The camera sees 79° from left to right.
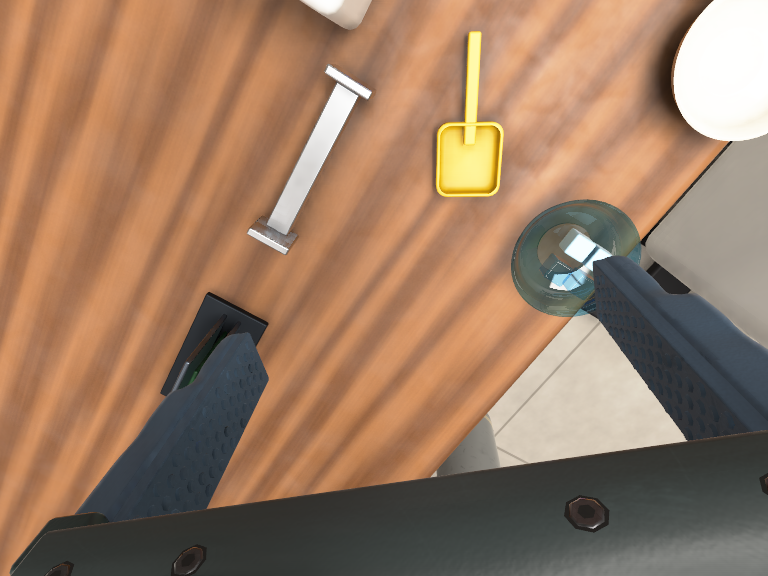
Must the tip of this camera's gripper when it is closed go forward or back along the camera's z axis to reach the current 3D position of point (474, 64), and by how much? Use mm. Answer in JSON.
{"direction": "forward", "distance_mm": 216}

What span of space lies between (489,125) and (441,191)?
0.218ft

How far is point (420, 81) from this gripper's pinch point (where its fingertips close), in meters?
0.30

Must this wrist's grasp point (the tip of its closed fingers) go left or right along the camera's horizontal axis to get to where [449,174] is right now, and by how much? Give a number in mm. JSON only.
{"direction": "right", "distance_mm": 47}

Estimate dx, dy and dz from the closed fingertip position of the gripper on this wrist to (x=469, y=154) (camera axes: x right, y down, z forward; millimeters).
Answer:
(64, -128, 255)

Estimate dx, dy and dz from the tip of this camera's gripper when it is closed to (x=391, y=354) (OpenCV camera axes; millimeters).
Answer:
(-3, 60, 349)

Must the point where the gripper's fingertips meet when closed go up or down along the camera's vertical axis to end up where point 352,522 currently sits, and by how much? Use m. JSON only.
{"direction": "down", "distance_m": 0.018}

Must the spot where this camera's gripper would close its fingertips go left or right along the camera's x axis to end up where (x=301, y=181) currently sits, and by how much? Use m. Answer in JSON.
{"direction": "left", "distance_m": 0.083}

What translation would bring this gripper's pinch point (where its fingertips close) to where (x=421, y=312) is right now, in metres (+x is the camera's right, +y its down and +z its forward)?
(0.028, 0.013, 0.326)

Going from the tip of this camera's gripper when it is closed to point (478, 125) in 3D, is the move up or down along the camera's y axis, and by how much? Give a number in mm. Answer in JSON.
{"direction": "up", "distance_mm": 146}

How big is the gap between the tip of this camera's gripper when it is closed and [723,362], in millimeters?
84

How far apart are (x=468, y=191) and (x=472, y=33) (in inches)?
4.88

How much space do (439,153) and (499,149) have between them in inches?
1.98

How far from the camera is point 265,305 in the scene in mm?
486

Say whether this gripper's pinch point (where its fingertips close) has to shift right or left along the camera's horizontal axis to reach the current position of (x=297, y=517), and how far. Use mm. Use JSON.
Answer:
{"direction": "left", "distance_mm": 22}

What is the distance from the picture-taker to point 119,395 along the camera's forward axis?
0.55 meters

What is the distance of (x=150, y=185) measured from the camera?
1.443ft

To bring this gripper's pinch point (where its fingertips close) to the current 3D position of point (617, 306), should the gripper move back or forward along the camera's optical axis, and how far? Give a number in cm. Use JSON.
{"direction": "back", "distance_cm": 3.0}

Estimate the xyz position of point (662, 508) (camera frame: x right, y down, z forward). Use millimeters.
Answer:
(31, 24, 51)

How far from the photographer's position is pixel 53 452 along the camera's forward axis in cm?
59.5
